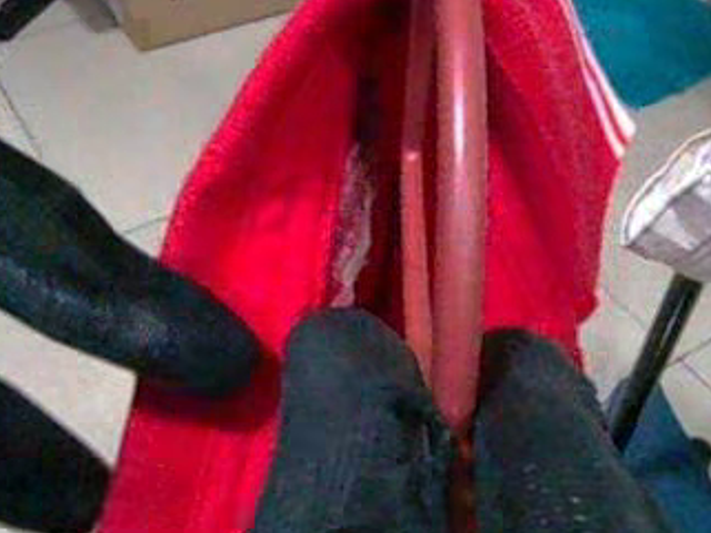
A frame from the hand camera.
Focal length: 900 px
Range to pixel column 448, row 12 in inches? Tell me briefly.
Around 3.8 in.
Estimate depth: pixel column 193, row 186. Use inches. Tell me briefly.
Somewhere near 5.3 in.
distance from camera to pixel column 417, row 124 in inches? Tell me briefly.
Somewhere near 5.0 in.
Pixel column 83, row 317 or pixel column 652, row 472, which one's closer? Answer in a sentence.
Pixel column 83, row 317 is closer to the camera.
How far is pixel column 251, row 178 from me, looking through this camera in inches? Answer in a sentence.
That's 5.3 in.
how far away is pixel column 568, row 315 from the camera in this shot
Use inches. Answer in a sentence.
It's about 5.5 in away.
